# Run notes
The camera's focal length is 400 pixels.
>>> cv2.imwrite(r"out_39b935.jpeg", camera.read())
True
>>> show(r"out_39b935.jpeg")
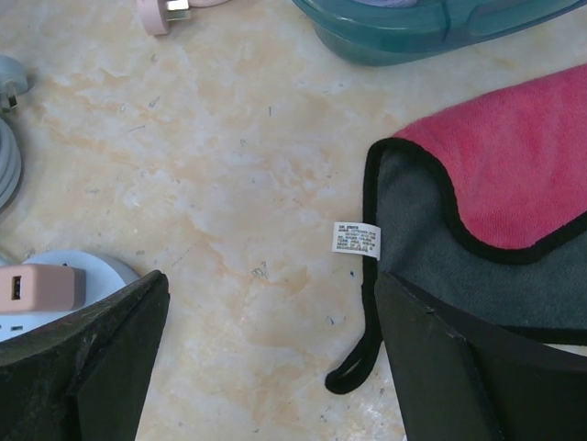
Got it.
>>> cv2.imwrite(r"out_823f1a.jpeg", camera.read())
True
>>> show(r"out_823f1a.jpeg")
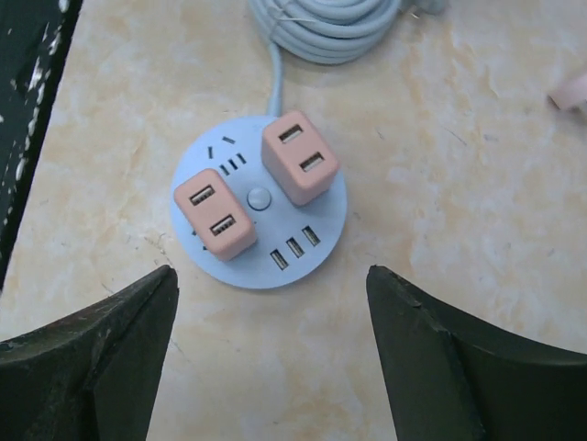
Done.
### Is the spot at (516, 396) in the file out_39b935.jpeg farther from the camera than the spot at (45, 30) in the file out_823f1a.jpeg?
No.

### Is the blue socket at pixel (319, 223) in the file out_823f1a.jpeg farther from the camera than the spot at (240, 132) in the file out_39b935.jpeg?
No.

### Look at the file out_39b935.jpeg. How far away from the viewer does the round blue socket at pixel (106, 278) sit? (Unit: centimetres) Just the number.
24.8

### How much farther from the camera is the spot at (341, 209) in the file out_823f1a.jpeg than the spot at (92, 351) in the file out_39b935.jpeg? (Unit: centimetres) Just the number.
15.6

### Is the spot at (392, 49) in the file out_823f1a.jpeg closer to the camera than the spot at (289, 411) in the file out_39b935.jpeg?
No.

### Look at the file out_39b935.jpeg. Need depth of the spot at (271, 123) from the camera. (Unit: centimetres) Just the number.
29.3

